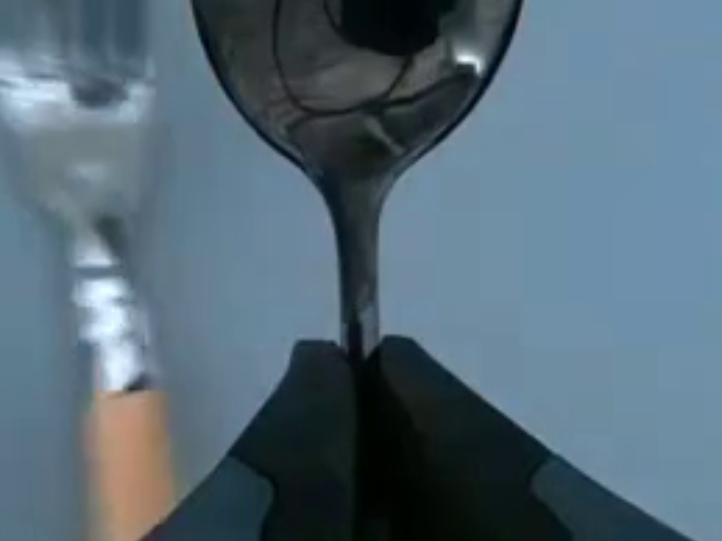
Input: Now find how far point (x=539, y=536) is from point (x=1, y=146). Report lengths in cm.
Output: 10.9 centimeters
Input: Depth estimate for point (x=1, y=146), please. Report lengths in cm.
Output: 13.9 centimeters
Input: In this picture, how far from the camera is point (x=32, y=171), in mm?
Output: 140 millimeters
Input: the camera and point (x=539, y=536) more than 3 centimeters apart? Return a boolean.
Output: True
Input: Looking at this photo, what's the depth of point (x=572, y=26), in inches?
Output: 7.7 inches
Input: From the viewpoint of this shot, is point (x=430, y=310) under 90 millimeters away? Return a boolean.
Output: False
